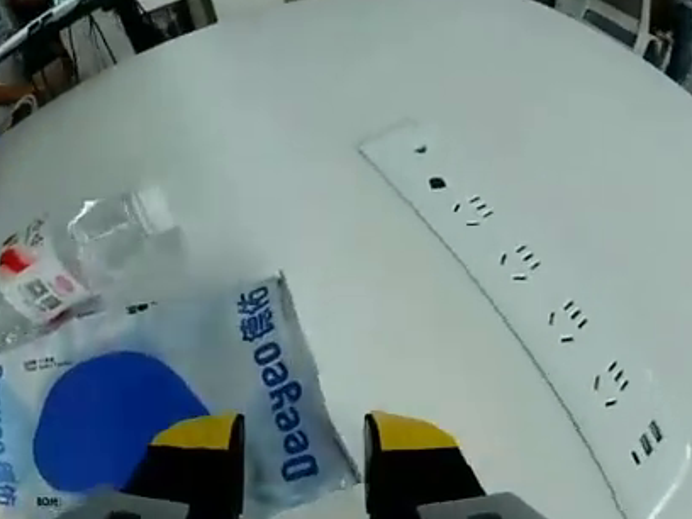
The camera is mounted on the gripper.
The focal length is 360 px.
depth of point [333, 77]: 30.9 cm
proximity winner point [199, 407] vs point [426, 294]: point [199, 407]
distance camera to point [267, 319]: 14.8 cm
point [299, 168] camera range: 23.3 cm
